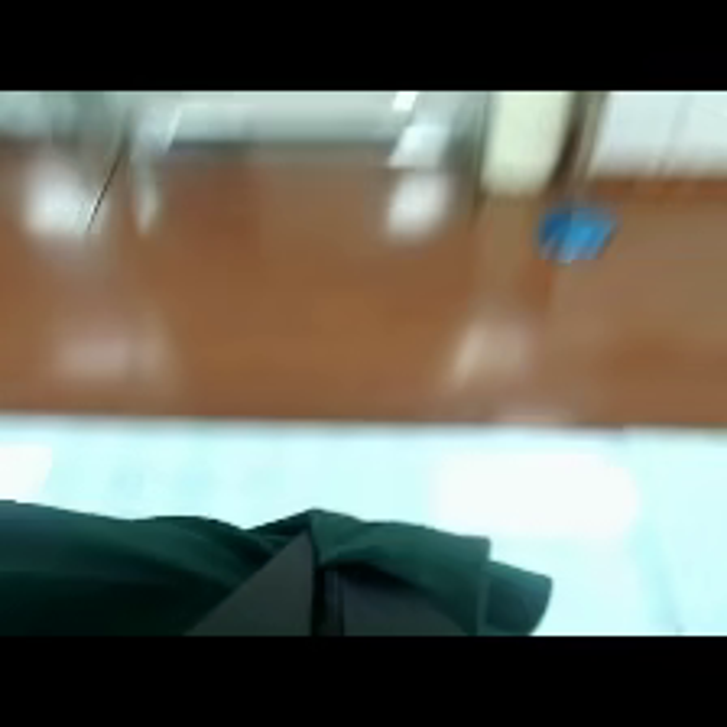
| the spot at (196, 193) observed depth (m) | 1.18 |
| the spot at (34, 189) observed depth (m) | 1.20 |
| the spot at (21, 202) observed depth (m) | 1.17 |
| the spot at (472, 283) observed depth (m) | 1.02 |
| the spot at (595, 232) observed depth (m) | 1.09 |
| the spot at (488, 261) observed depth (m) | 1.06 |
